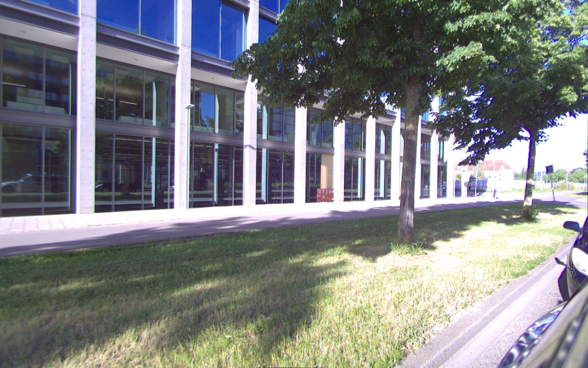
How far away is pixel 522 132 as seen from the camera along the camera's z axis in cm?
1374

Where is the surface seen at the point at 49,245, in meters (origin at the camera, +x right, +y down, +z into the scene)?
(-5.27, 1.37, 6.66)

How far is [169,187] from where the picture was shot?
15.6 metres

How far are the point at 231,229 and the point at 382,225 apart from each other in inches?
191

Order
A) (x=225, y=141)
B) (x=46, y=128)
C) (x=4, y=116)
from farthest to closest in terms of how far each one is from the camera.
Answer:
(x=225, y=141) → (x=46, y=128) → (x=4, y=116)

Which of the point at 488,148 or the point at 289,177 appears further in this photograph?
the point at 289,177

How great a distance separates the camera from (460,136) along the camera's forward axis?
13944 millimetres

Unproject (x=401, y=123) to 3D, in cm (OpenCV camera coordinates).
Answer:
(958, -472, 2621)

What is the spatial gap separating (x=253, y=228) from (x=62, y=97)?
401 inches

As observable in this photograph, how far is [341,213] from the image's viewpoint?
13822mm

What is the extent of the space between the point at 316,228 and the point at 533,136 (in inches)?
418

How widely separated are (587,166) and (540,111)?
38739 millimetres

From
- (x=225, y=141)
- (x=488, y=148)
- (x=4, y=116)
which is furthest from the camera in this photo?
(x=225, y=141)

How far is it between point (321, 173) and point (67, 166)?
15377mm

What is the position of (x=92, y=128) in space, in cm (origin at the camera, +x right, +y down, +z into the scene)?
(-860, -219, 1326)

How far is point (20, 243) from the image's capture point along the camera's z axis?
6.77 m

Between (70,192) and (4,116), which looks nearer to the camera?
(4,116)

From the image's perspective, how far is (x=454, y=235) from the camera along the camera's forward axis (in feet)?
26.8

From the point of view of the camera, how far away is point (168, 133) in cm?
1533

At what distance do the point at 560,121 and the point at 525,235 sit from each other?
25.8 ft

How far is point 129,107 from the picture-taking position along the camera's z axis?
2370cm

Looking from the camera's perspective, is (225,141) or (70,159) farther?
(225,141)

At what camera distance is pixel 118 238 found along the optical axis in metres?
7.44
